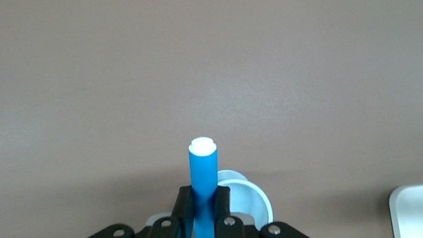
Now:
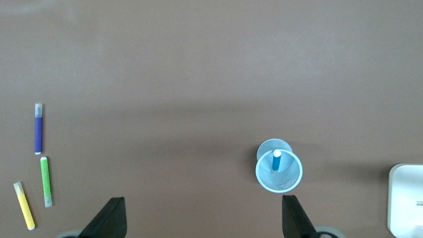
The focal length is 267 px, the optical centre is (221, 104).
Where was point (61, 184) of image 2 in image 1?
out of view
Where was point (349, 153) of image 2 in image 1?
[332, 178]
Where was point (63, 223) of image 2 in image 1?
out of view
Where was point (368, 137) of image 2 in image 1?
[353, 153]
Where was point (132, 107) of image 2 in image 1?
out of view
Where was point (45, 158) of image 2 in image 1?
out of view
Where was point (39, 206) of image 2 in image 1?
out of view
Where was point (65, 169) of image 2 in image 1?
out of view
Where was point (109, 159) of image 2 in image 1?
out of view
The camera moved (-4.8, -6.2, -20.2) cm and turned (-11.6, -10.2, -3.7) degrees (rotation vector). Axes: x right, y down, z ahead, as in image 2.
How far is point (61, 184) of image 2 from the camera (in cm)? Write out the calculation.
Match in image 1: out of view, so can't triangulate
Estimated depth ≈ 69.3 cm
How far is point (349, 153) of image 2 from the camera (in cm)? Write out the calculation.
Match in image 1: (332, 178)
Lens distortion: small
Corrected for the turn = (332, 178) rotated by (11.6, 10.2, 3.7) degrees = (383, 135)
Shift in x = 383 − 349 = 34 px
Pixels from centre = 383 − 221 = 162 px
Depth = (focal length × move right − pixels from centre × move ahead) ÷ shift = (267 × (-4.8) − 162 × (-20.2)) ÷ 34 = (-1281.6 − (-3272.4)) ÷ 34 = 1990.8 ÷ 34 = 58.6 cm
